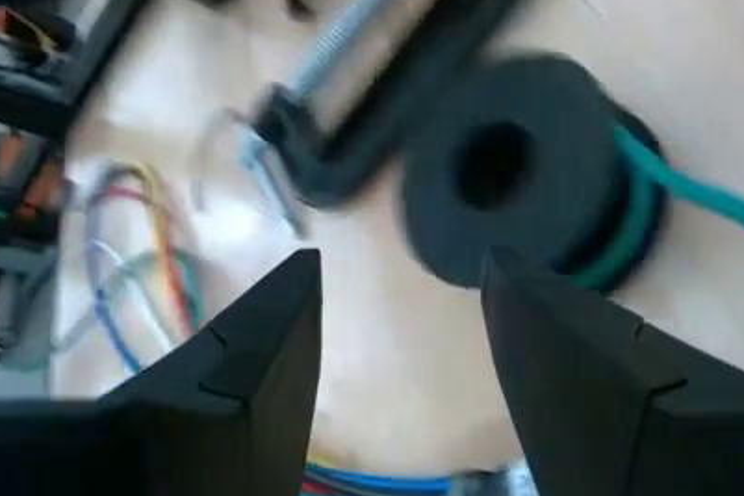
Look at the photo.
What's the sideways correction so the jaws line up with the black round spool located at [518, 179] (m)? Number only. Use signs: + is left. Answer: -0.033
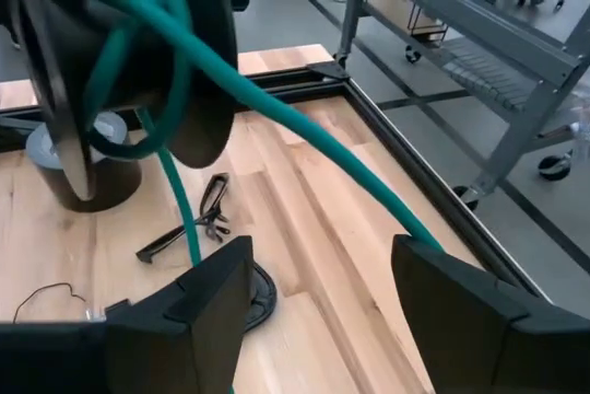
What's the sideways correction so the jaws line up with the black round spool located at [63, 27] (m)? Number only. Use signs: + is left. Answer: 0.059
